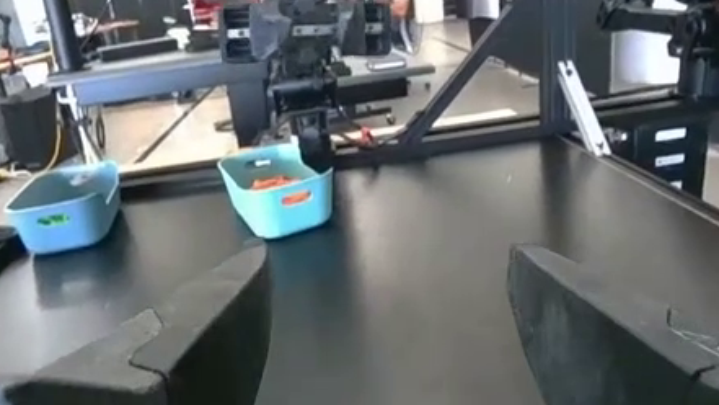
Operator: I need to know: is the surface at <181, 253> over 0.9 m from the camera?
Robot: Nope
